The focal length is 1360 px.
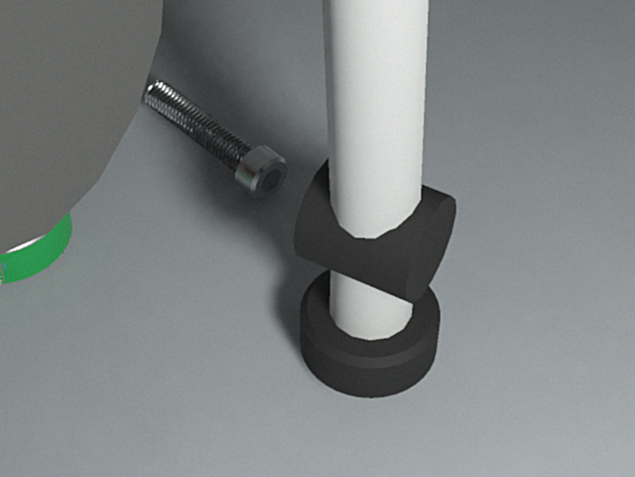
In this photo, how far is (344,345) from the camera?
2.401 feet

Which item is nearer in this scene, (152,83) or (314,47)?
(152,83)

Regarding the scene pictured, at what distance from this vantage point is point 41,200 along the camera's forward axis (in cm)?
20.5

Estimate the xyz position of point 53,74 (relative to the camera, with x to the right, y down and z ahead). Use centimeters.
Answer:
(-3.8, -2.4, 19.5)

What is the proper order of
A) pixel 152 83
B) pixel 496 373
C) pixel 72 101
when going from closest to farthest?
pixel 72 101, pixel 496 373, pixel 152 83

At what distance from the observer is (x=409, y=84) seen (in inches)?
23.47

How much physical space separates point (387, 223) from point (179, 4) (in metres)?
0.384

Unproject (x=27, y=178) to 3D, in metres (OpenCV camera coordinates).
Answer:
(-0.042, -0.009, 0.199)

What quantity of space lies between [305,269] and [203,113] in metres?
0.130

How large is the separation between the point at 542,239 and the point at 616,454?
0.157 m

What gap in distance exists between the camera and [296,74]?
93.5 cm

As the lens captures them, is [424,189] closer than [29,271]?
Yes

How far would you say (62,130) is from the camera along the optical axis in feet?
0.667

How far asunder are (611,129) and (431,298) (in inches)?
8.78

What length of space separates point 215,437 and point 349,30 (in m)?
0.264

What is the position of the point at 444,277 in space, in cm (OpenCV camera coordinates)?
(7.6, 2.3, 81.2)

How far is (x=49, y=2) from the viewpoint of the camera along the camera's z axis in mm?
188

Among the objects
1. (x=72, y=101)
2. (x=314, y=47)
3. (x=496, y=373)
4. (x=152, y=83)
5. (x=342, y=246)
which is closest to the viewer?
(x=72, y=101)

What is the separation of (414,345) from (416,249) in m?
0.085

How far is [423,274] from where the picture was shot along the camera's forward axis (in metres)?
0.696

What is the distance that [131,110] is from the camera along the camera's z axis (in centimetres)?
22.0

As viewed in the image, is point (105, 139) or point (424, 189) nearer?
point (105, 139)

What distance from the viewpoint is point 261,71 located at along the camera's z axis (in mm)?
937
